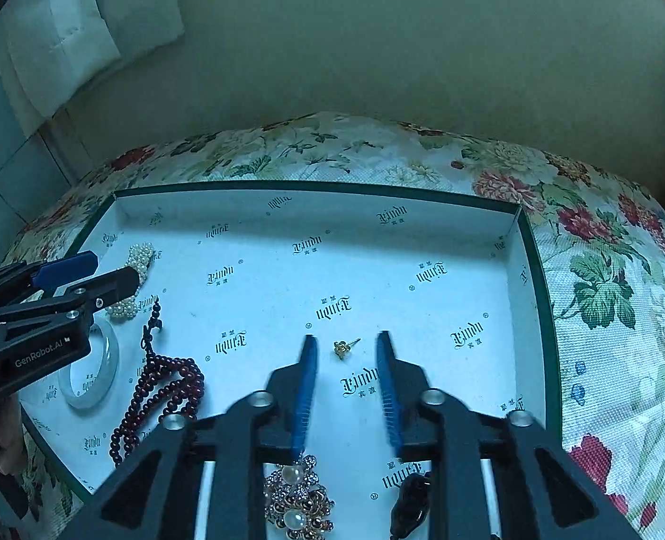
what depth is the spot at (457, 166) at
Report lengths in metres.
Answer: 0.245
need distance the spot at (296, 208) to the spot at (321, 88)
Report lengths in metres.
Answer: 0.256
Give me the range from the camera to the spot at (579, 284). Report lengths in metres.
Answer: 0.142
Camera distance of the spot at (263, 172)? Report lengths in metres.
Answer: 0.243
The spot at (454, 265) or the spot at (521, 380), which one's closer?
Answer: spot at (521, 380)
